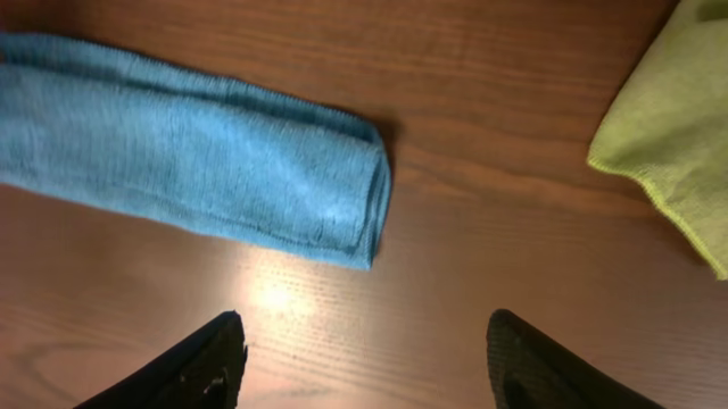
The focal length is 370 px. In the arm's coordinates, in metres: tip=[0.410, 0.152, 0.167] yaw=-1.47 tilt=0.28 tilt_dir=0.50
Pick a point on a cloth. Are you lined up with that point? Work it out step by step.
Cloth: pixel (142, 138)
Spot straight below the gripper: (388, 210)
Error right in the image ≈ -0.185 m
Error up in the image ≈ 0.050 m
Image right, in the arm's axes = (cos(yaw), sin(yaw)) = (cos(-1.47), sin(-1.47)) = (0.101, -0.995)
Image up, in the arm's axes = (-sin(yaw), cos(yaw)) = (0.995, 0.101)
Move = error right * image right + error up * image up = -0.185 * (0.101, -0.995) + 0.050 * (0.995, 0.101) = (0.031, 0.189) m
Target = tip + move = (0.410, 0.152) + (0.031, 0.189) = (0.441, 0.341) m
Length of the move = sqrt(0.031^2 + 0.189^2) = 0.192 m
Lined up (within 0.02 m)? 0.192 >= 0.02, so no
